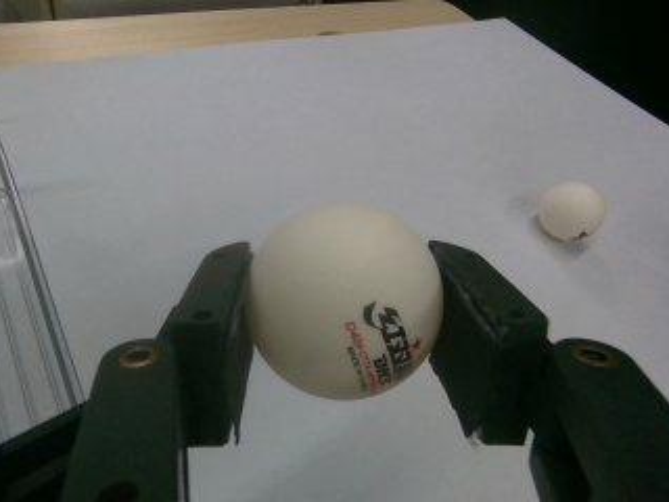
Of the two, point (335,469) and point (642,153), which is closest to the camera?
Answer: point (335,469)
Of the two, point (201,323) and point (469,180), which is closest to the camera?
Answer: point (201,323)
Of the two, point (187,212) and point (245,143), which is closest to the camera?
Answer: point (187,212)
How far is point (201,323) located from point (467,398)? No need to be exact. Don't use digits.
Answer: five centimetres
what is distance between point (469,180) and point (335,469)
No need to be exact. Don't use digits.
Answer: twenty-four centimetres
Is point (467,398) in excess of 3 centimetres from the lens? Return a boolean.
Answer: true
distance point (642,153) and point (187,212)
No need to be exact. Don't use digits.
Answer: forty-three centimetres
